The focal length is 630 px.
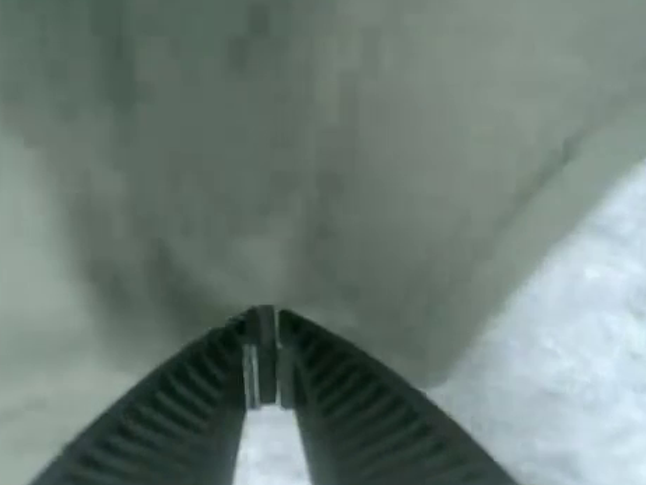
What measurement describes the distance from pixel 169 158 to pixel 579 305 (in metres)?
0.121

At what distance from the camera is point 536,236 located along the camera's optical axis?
17.2 centimetres

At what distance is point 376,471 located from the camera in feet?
0.293

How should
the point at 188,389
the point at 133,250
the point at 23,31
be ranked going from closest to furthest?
the point at 188,389
the point at 23,31
the point at 133,250

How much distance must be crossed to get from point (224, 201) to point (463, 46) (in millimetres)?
71

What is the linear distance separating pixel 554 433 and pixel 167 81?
0.518 ft

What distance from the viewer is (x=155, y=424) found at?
0.319ft

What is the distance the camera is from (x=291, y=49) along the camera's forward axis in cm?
14.7

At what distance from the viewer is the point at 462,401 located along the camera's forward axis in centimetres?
19.7

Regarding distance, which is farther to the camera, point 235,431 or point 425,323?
point 425,323

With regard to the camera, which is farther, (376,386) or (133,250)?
(133,250)

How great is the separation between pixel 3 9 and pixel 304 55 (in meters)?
0.069

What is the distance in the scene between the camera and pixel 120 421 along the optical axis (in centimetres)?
9.7

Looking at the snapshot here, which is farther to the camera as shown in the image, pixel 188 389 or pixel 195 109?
pixel 195 109

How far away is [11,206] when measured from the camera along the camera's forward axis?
0.530 ft

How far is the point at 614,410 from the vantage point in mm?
201

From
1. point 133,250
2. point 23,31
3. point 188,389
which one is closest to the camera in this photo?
point 188,389

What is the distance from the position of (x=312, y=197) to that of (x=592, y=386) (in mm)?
106

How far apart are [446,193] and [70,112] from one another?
96 mm

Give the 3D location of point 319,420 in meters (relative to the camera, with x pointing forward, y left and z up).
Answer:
(0.102, 0.001, -0.028)

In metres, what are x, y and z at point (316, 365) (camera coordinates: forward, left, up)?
(0.114, 0.001, -0.022)

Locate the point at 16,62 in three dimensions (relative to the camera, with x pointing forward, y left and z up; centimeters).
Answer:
(14.6, 7.2, 4.2)

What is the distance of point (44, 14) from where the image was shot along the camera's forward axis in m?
0.141
